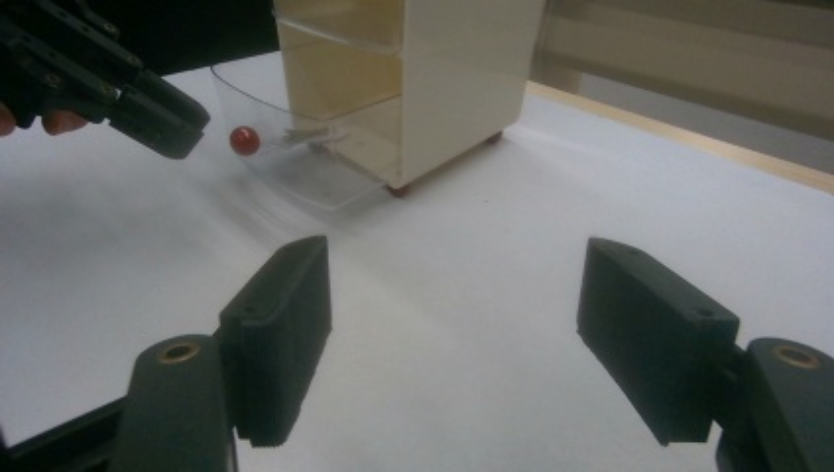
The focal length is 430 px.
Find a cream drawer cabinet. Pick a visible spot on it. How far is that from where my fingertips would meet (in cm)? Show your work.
Where the fingertips would meet: pixel (450, 260), depth ≈ 11.2 cm
Cream drawer cabinet: pixel (443, 79), depth ≈ 27.4 cm
Ahead = object depth − fingertip depth = 27.4 − 11.2 = 16.2 cm
Right of the fingertips ≈ 0.9 cm
Down from the fingertips ≈ -10.6 cm
Distance = √(ahead² + right² + down²) = √(16.2² + 0.9² + (-10.6)²) = 19.4 cm
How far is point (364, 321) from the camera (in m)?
0.222
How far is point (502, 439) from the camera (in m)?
0.179
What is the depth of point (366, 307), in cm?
22.9
